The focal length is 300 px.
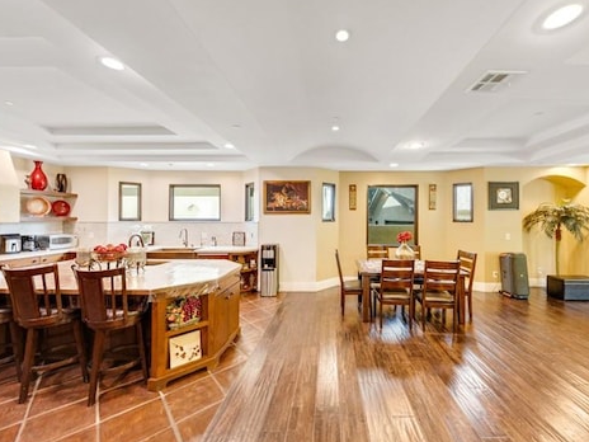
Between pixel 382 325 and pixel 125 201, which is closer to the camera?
pixel 382 325

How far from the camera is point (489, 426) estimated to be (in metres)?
2.00

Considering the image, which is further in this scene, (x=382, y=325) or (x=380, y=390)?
(x=382, y=325)

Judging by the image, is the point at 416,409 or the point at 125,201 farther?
the point at 125,201

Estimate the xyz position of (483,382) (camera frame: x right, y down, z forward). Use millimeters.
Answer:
(1710, 1455, 2522)

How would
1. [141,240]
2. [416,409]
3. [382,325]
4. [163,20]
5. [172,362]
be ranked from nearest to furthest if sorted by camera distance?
[163,20], [416,409], [172,362], [382,325], [141,240]

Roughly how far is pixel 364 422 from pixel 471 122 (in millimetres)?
3209

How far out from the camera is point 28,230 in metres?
6.13

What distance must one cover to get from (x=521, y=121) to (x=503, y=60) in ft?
8.74

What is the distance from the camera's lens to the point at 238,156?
5.73 meters

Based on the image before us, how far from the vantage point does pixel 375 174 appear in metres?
6.77

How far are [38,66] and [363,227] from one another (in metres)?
5.76

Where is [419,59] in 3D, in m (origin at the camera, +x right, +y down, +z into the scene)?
(0.89, -1.14, 2.00)

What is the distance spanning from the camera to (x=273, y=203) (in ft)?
20.5

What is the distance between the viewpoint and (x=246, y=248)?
6390 mm

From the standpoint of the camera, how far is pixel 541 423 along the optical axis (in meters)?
1.98

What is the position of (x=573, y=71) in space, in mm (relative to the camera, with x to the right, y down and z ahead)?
(2170, -1159, 2062)

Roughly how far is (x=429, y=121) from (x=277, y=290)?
4.16 meters

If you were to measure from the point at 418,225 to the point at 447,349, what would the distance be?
3.86 meters

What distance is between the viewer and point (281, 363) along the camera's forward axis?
309 centimetres

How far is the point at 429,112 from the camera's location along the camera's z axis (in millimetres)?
2922

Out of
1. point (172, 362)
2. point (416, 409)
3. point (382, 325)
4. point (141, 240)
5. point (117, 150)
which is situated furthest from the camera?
point (141, 240)

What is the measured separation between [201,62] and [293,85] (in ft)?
2.58
